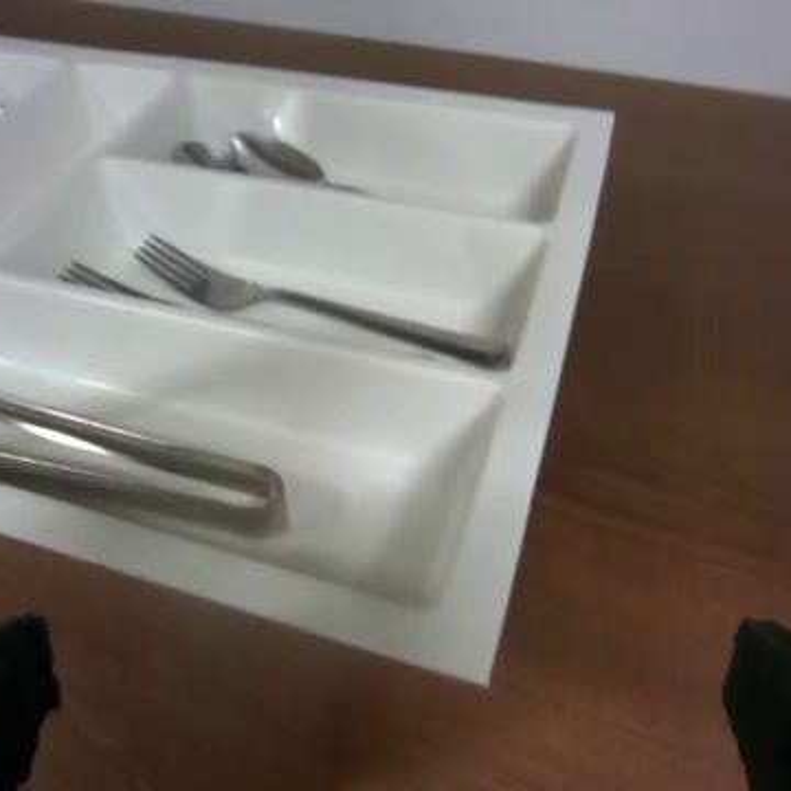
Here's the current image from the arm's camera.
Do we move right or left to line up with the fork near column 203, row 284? left
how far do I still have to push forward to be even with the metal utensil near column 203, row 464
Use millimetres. about 175 mm
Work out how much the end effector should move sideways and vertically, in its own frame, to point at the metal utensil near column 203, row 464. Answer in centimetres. 7.2 cm left / 7.3 cm down
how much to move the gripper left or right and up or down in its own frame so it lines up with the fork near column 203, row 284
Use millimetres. 92 mm left / 29 mm down
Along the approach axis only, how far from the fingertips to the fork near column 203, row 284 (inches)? about 11.0 in
